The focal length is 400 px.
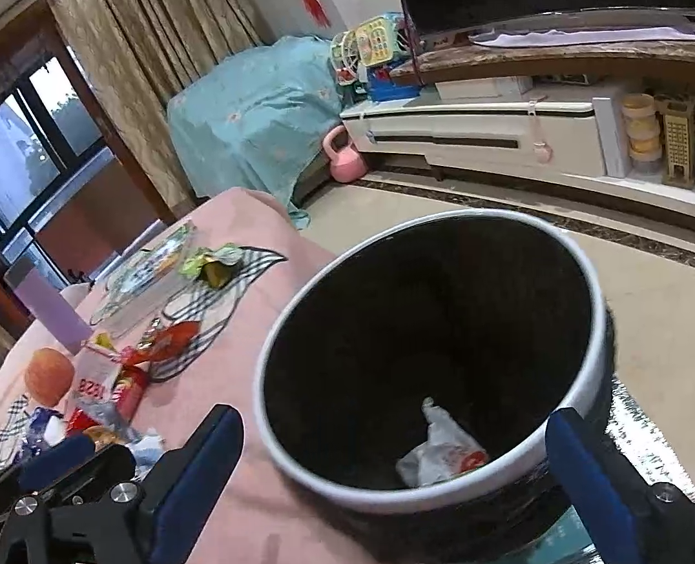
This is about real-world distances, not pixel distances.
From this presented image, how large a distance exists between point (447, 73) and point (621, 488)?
120.1cm

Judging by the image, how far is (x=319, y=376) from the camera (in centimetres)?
27.5

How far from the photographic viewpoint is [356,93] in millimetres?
1647

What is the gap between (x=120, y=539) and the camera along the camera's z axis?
55 mm

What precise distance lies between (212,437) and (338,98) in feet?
5.873

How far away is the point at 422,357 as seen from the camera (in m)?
0.320

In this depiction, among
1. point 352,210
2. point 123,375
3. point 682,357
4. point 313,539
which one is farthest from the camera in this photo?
point 352,210

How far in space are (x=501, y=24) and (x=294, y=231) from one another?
3.197 ft

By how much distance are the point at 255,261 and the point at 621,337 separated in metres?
0.674

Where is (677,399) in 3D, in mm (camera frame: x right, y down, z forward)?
(560, 199, 485)

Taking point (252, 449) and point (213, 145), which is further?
point (213, 145)

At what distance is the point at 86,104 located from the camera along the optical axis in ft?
6.566

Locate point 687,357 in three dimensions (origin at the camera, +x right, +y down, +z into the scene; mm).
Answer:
(616, 134, 521)

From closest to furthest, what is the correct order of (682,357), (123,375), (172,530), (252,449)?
(172,530), (252,449), (123,375), (682,357)

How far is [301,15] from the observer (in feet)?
5.978

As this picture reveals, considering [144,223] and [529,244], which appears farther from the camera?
[144,223]

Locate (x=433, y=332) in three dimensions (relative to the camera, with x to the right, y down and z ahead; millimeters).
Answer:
(69, 41, 318)

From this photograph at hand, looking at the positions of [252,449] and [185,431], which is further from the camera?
[185,431]

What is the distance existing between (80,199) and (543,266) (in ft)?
13.615

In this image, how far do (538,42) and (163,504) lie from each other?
109.2cm

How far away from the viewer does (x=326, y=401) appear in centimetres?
27.3

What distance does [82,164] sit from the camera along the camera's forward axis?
3.181 m

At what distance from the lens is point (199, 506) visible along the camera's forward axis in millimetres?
82
